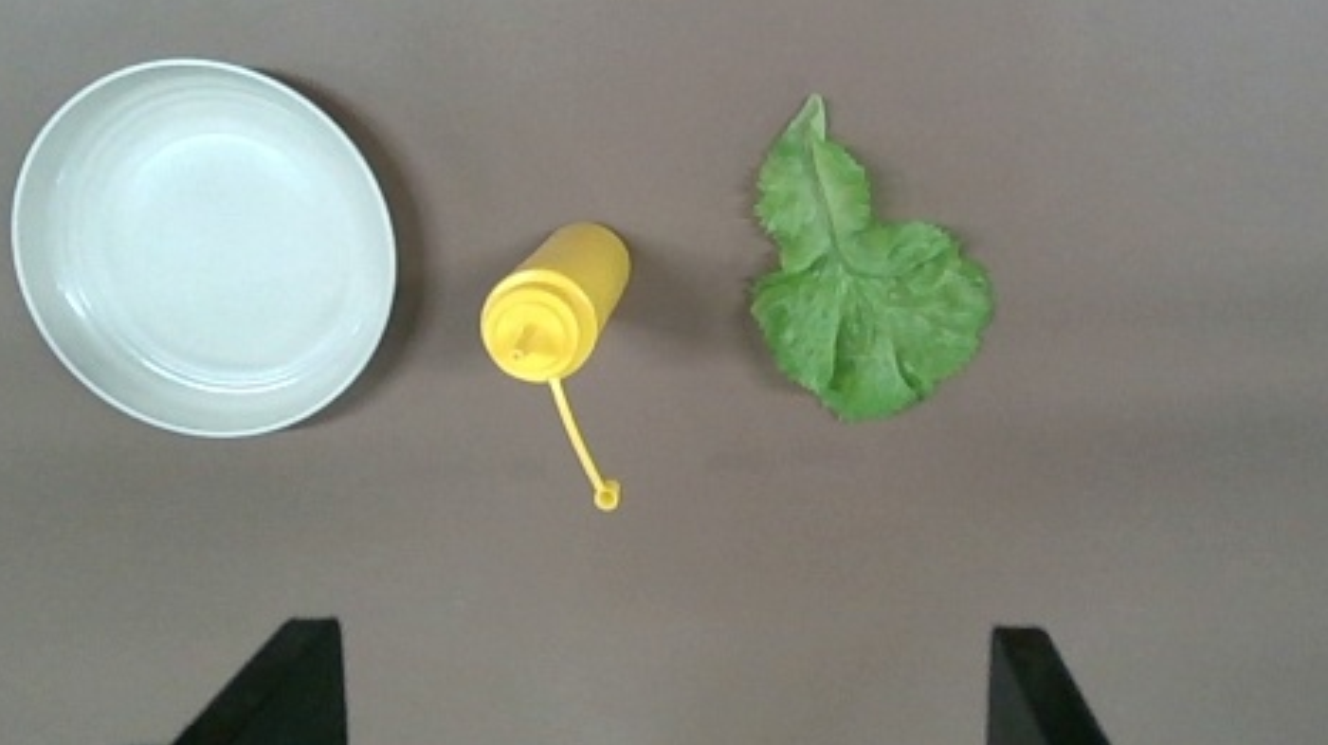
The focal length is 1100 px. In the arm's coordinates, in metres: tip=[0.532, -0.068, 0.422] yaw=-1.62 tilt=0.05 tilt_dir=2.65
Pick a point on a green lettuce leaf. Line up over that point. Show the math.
Green lettuce leaf: pixel (871, 311)
Where the gripper would land: (737, 236)
Error right in the image ≈ 0.070 m
Error up in the image ≈ -0.039 m
Image right, in the arm's axes = (cos(yaw), sin(yaw)) = (cos(-1.62), sin(-1.62)) = (-0.049, -0.999)
Image up, in the arm's axes = (-sin(yaw), cos(yaw)) = (0.999, -0.049)
Move = error right × image right + error up × image up = 0.070 × (-0.049, -0.999) + (-0.039) × (0.999, -0.049) = (-0.042, -0.068) m
New position = tip + move = (0.532, -0.068) + (-0.042, -0.068) = (0.490, -0.136) m
Length of the move = √((-0.042)² + (-0.068)²) = 0.080 m
Lined up to begin with (within 0.02 m)? 0.080 ≥ 0.02, so no
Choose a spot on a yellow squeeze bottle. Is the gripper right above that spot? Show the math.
Yellow squeeze bottle: pixel (550, 311)
Where the gripper would land: (737, 236)
Error right in the image ≈ -0.071 m
Error up in the image ≈ -0.007 m
Image right, in the arm's axes = (cos(yaw), sin(yaw)) = (cos(-1.62), sin(-1.62)) = (-0.049, -0.999)
Image up, in the arm's axes = (-sin(yaw), cos(yaw)) = (0.999, -0.049)
Move = error right × image right + error up × image up = -0.071 × (-0.049, -0.999) + (-0.007) × (0.999, -0.049) = (-0.004, 0.071) m
New position = tip + move = (0.532, -0.068) + (-0.004, 0.071) = (0.528, 0.003) m
Length of the move = √((-0.004)² + 0.071²) = 0.071 m
Lined up (within 0.02 m)? 0.071 ≥ 0.02, so no
